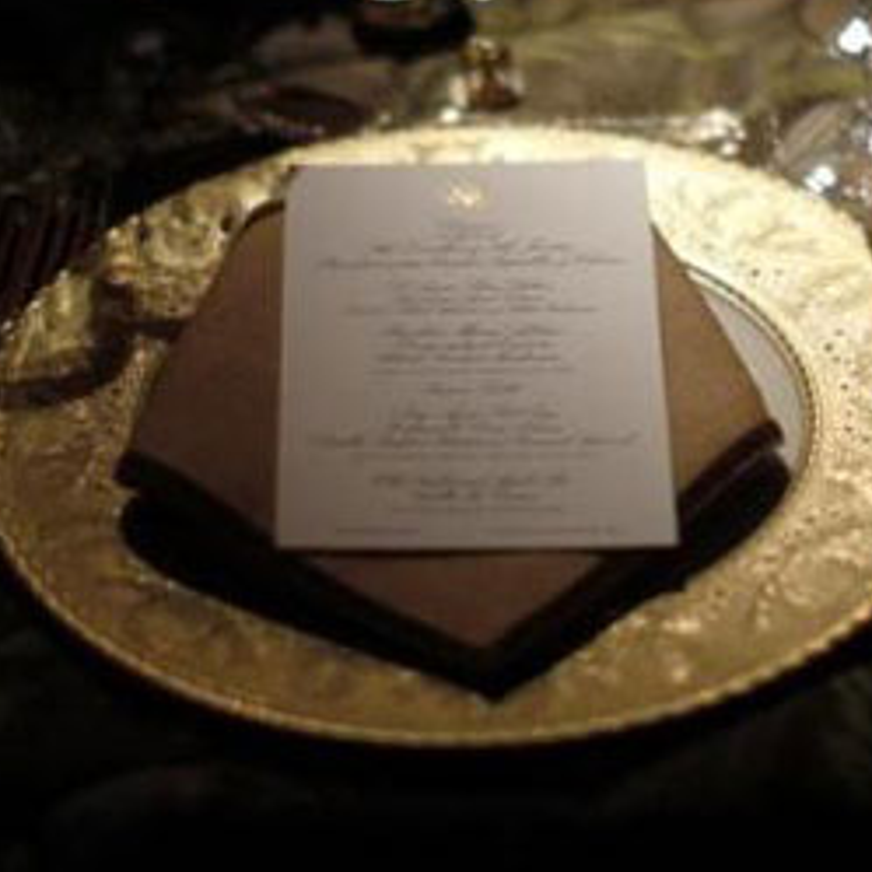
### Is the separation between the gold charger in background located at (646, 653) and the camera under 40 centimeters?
no

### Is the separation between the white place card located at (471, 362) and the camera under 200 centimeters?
yes

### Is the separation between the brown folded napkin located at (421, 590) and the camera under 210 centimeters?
yes

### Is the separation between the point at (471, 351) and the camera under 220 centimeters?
yes

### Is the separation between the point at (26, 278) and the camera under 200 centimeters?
yes

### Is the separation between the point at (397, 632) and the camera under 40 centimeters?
no

